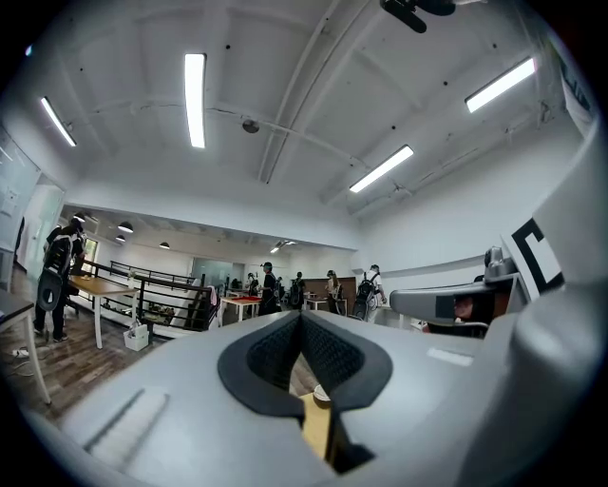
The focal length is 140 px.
How far away does the point at (177, 166) sit from the point where this was shot (m)? Round it. Number only. Answer: 2.4
Please report the distance between the lens and the point at (310, 242). Measure in m. Round it. Number only. Answer: 3.4
Tell me whether the point at (198, 263) is closer to the camera than the point at (184, 211). (Y/N) Answer: N
Let me know the depth of the point at (270, 153). Measure in m. Round it. Number only. Answer: 2.6
dist the point at (198, 263) to the point at (184, 211) (m)? Round it. Number only. Answer: 3.4
From where this photo was taken, how far away is the point at (400, 174) (m)? Round it. Number only. Answer: 2.7
distance from camera to the point at (309, 110) (m)? Round it. Number only. Answer: 1.6
How far is the point at (400, 174) from the point at (270, 153) (m)? Round it. Number only. Answer: 2.9
